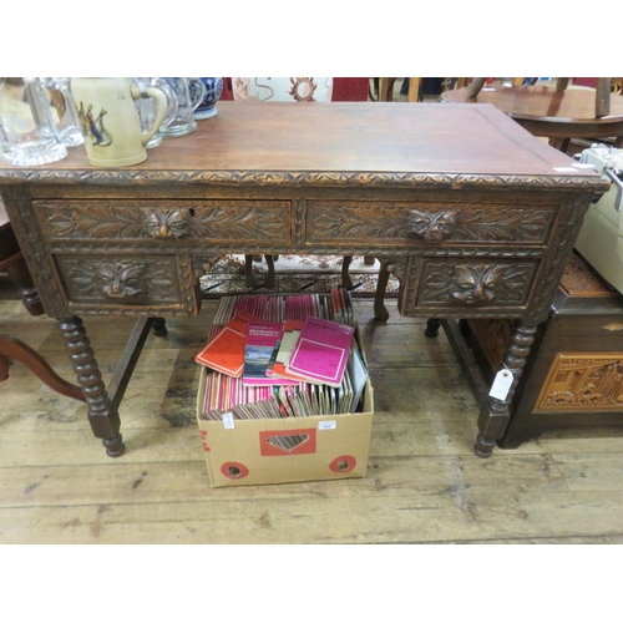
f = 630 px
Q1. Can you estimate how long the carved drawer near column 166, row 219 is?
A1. close to 1.6 feet

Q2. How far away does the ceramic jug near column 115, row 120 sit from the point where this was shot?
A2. I'd say 3.7 feet.

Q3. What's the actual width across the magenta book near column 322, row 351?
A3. I'd estimate 0.4 feet.

